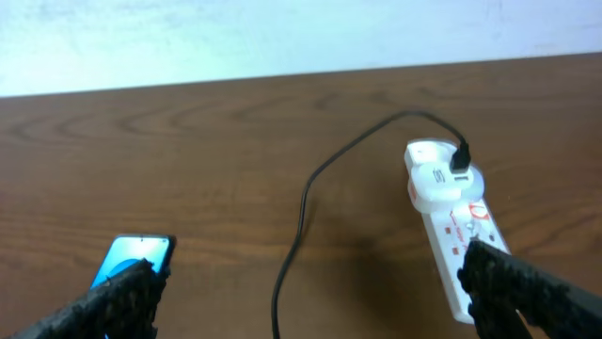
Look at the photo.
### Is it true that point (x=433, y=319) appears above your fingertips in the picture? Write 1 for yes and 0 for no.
0

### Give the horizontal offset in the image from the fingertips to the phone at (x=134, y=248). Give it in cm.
18.7 centimetres to the left

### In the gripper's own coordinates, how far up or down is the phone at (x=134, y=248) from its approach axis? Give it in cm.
15.5 centimetres down

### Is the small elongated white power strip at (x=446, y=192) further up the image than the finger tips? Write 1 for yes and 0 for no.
1

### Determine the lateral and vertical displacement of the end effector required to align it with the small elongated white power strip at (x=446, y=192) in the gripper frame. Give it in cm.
14.5 centimetres to the right, 7.5 centimetres down

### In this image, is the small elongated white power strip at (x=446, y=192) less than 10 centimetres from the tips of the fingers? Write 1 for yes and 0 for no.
0

